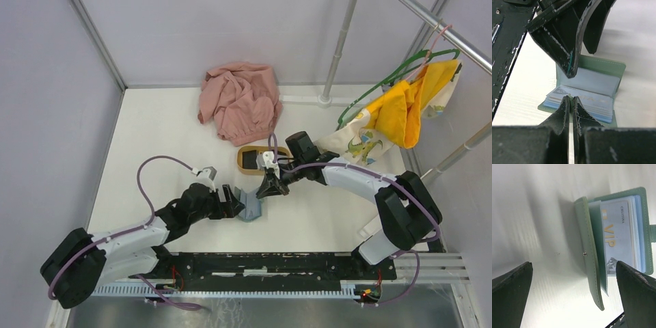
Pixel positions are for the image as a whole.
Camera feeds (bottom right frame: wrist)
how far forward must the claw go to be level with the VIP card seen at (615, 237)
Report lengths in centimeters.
3 cm

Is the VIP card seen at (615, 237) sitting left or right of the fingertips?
Right

